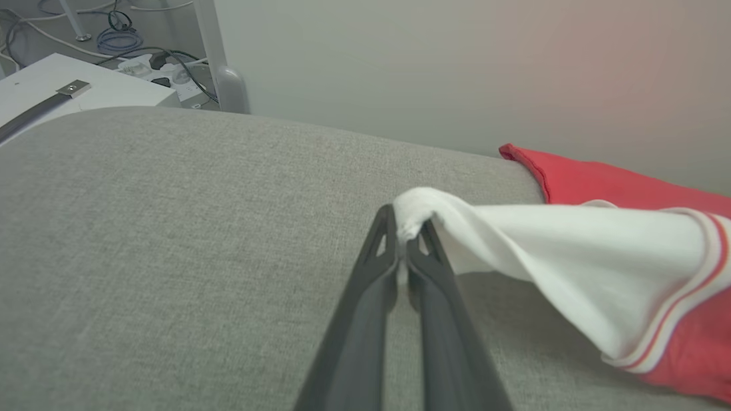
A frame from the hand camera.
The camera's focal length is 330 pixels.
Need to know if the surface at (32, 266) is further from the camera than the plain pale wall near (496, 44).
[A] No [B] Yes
A
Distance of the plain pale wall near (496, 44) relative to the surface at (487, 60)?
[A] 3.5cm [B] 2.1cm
B
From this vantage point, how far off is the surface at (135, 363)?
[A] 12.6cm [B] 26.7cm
A
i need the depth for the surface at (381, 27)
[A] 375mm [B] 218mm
A
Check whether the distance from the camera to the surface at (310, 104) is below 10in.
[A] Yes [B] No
B
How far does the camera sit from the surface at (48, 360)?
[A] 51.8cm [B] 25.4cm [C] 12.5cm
C
